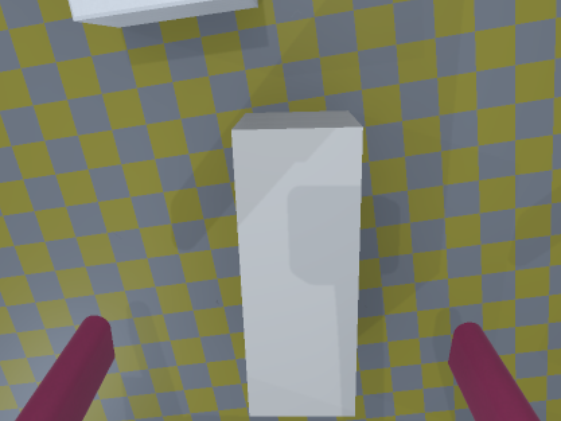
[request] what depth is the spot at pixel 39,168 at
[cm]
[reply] about 15.0 cm
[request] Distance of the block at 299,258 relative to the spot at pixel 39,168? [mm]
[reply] about 95 mm
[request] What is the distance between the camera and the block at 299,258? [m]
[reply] about 0.121 m
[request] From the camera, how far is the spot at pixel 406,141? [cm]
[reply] about 14.2 cm
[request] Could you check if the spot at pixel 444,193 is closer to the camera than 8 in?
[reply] yes
